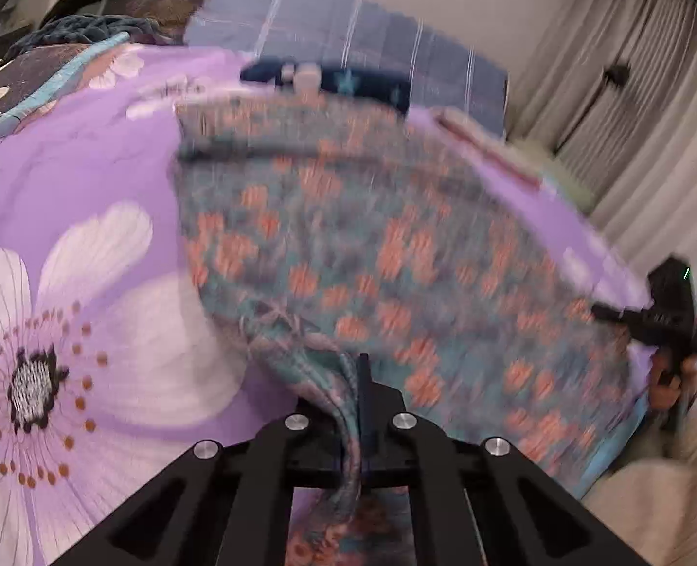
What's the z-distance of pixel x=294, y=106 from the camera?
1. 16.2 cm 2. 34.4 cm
2. 34.4 cm
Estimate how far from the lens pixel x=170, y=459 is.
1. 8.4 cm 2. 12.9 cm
1. 8.4 cm
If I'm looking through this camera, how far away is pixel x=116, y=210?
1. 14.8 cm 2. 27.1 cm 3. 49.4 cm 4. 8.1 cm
1. 14.8 cm
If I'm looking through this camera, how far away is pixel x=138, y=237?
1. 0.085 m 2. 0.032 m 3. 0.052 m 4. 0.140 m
4. 0.140 m
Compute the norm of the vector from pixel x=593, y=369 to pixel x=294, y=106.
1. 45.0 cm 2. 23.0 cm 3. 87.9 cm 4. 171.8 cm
1. 45.0 cm
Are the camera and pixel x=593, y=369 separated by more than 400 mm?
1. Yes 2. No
2. No
